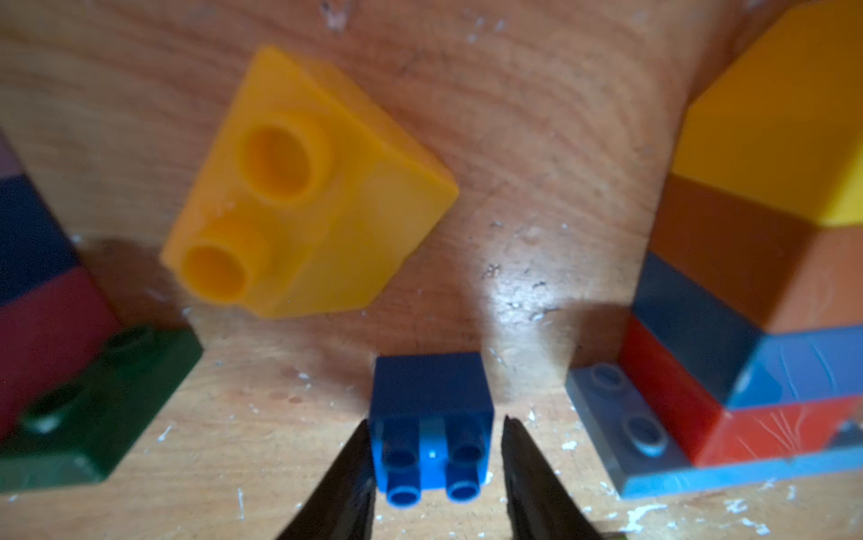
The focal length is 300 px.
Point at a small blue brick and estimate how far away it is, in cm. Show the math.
Pixel: (431, 396)
Endpoints: (370, 433), (491, 428)
Apparent size = sqrt((491 - 370)^2 + (433 - 428)^2) = 121 px
Actual size ≈ 3.1 cm
Depth = focal length * actual size / apparent size = 300 * 3.1 / 121 = 7.7 cm
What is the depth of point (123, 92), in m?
0.06
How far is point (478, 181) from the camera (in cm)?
6.9
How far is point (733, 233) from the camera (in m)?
0.06
